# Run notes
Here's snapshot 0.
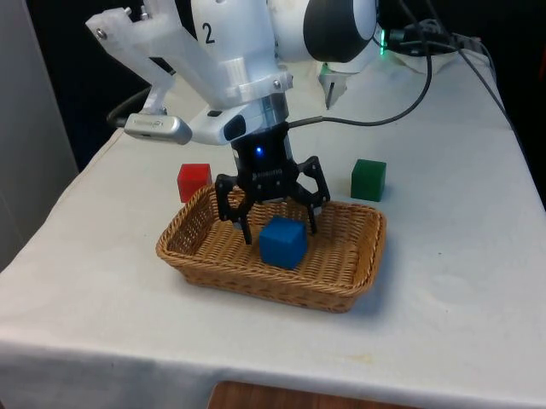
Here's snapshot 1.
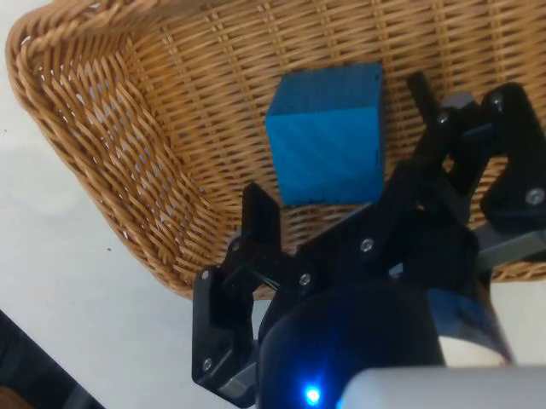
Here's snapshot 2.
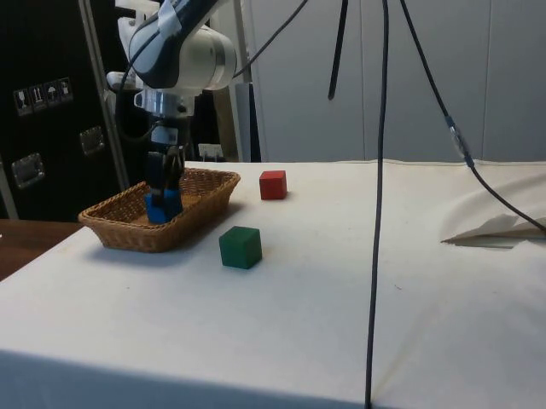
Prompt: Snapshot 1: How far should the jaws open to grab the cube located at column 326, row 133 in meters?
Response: 0.050 m

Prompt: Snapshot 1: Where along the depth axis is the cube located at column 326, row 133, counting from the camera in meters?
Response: 0.227 m

